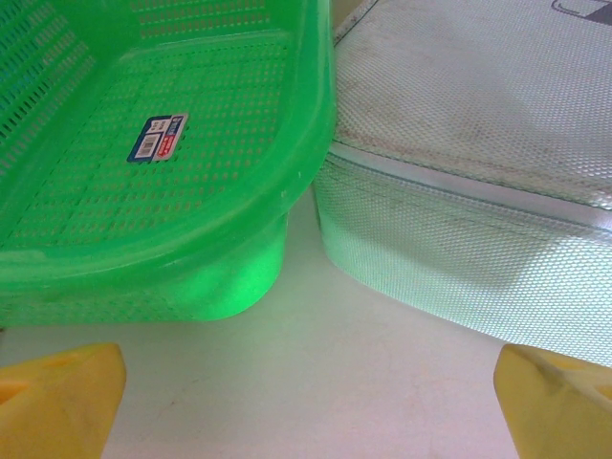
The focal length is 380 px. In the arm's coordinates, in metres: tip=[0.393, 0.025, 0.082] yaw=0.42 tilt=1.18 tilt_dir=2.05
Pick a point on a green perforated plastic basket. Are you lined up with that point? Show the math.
Green perforated plastic basket: at (163, 143)
Spot straight below the gripper: (330, 430)
Gap right in the image ~ -0.116 m
Gap up in the image ~ 0.190 m
Image right, in the arm's axes = (cos(yaw), sin(yaw)) = (cos(0.42), sin(0.42)) = (0.913, 0.408)
Image up, in the arm's axes = (-sin(yaw), cos(yaw)) = (-0.408, 0.913)
Move = gap right * image right + gap up * image up = -0.116 * (0.913, 0.408) + 0.190 * (-0.408, 0.913) = (-0.183, 0.126) m
New position = tip + move = (0.393, 0.025) + (-0.183, 0.126) = (0.210, 0.151) m
Distance to move = sqrt((-0.183)**2 + 0.126**2) = 0.222 m
Lined up (within 0.02 m)? 0.222 >= 0.02, so no
